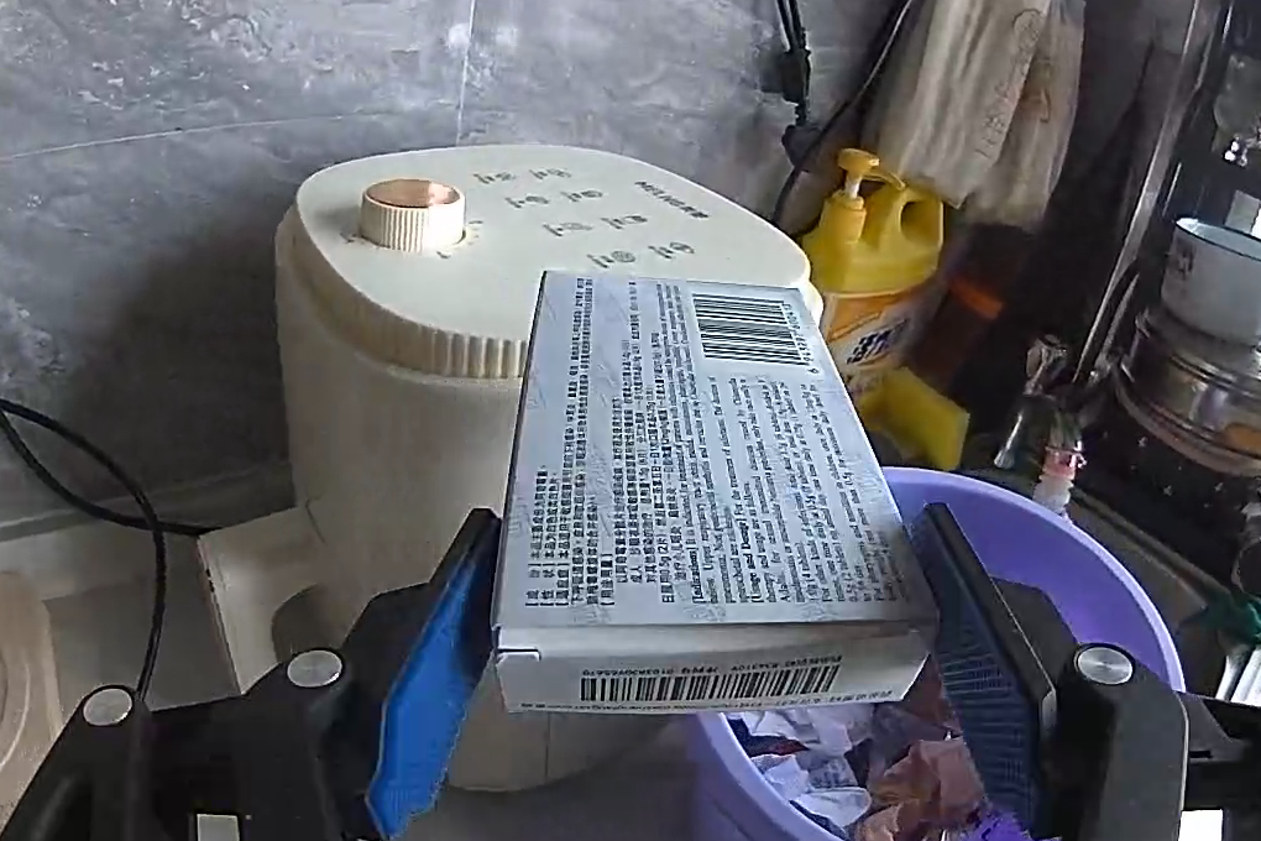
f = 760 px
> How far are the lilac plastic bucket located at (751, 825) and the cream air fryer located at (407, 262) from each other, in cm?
20.3 centimeters
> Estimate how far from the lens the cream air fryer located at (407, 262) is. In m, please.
0.233 meters
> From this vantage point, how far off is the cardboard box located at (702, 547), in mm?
106 millimeters
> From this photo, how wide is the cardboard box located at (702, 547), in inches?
2.4 inches
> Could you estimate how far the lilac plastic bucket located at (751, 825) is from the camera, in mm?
185 millimeters
